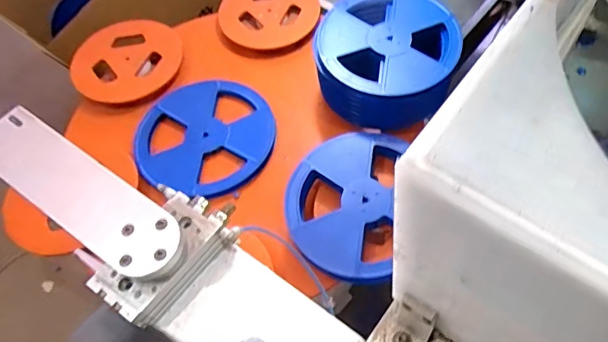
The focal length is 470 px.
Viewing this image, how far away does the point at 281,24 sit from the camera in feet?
4.198

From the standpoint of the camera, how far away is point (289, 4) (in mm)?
1288

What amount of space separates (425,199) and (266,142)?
2.971 ft

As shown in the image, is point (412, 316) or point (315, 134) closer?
point (412, 316)

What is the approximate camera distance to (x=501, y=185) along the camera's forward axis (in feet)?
0.743

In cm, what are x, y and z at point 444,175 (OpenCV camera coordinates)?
(7.3, 0.2, 23.5)

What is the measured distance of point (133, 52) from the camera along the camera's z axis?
1.295 meters

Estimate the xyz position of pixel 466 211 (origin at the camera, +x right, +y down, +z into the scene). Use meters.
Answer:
(0.084, 0.021, 0.233)

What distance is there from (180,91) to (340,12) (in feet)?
1.466

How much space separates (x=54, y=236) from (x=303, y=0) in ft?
2.631

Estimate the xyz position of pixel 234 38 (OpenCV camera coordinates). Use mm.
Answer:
(-174, -347, 1297)

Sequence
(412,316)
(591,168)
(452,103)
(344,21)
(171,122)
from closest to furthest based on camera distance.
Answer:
(591,168), (452,103), (412,316), (344,21), (171,122)

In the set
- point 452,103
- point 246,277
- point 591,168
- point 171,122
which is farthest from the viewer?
point 171,122

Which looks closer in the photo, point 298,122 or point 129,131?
point 298,122

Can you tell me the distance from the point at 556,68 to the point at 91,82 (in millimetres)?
1187

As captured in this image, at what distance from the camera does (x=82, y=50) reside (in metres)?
1.323

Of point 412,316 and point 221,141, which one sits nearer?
point 412,316

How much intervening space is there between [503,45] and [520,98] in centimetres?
4.2

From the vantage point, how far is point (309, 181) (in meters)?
1.002

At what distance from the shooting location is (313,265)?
0.935 meters

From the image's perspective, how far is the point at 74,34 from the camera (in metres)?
1.440

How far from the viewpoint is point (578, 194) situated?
0.217 meters

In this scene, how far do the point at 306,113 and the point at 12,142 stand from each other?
2.208 ft
